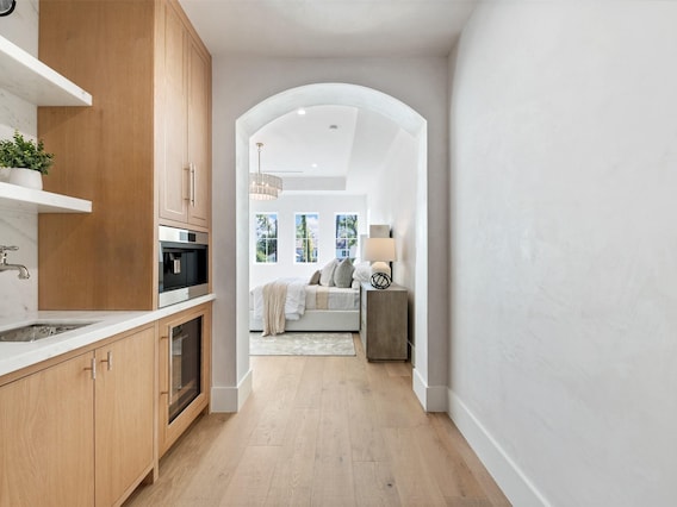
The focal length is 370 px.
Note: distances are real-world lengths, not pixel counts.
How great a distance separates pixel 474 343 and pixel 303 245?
24.3 ft

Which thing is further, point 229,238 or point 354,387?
point 354,387

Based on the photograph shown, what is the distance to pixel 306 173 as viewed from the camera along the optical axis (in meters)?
7.71

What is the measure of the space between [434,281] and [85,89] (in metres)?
2.42

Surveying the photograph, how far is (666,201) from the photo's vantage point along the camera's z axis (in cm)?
93

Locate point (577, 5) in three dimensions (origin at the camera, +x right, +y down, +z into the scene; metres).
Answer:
(0.80, -0.83, 1.26)

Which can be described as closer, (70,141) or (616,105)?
(616,105)

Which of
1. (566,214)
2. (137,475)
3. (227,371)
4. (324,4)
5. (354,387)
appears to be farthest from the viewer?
(354,387)

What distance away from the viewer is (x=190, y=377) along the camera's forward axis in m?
2.38

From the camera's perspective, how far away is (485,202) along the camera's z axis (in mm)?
2068

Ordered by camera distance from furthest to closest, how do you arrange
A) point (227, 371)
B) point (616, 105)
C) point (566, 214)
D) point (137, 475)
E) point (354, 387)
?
point (354, 387) > point (227, 371) > point (137, 475) > point (566, 214) > point (616, 105)

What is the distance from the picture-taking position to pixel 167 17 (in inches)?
80.8

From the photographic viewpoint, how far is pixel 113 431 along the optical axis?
1.51m

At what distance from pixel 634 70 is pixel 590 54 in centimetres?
22

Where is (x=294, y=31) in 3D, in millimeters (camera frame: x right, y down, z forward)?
(-288, -1460, 2448)

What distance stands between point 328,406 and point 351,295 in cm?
270

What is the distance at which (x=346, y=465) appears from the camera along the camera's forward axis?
2033 millimetres

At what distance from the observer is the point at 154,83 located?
1897mm

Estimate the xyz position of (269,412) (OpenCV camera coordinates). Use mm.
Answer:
(-500, 1158, 2704)

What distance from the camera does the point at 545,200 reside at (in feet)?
4.84

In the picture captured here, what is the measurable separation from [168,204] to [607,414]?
212 centimetres

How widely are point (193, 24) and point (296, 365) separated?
3.05 m
